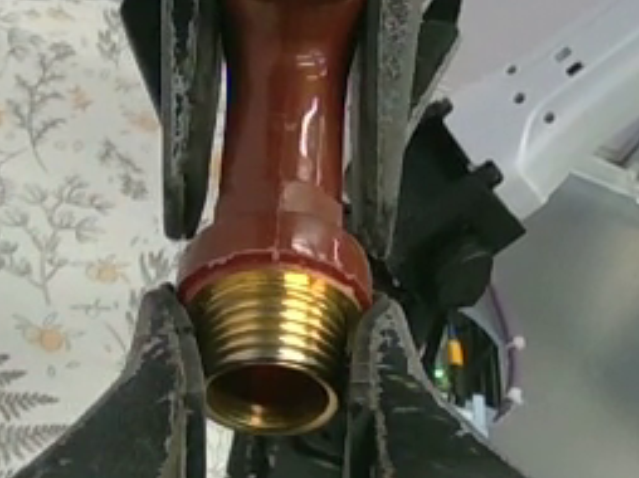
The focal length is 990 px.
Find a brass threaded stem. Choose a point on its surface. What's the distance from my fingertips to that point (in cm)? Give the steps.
Where the fingertips would meet: at (288, 327), depth ≈ 14.9 cm
Brass threaded stem: at (272, 325), depth ≈ 12.6 cm
Forward = object depth − fingertip depth = 12.6 − 14.9 = -2.3 cm
Right of the fingertips ≈ -0.2 cm
Down from the fingertips ≈ -0.3 cm
Distance = √(forward² + right² + down²) = √((-2.3)² + (-0.2)² + (-0.3)²) = 2.3 cm
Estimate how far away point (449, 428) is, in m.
0.094
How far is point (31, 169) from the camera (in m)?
0.583
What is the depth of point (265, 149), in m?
0.145
